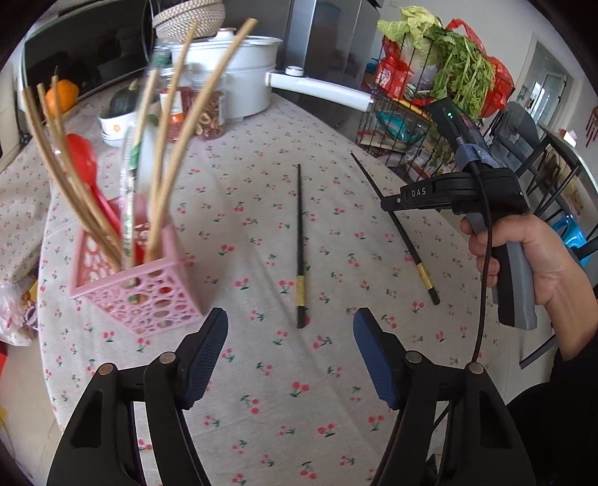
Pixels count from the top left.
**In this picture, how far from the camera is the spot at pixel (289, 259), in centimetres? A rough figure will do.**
I'd estimate 24 centimetres.

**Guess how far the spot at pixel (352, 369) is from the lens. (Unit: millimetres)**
Estimated at 179 millimetres.

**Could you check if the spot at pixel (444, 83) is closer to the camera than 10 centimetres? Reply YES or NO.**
NO

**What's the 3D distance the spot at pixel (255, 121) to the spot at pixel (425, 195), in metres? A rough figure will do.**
Best guess: 0.39 metres.

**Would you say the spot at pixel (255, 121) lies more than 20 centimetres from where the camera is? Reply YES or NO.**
YES

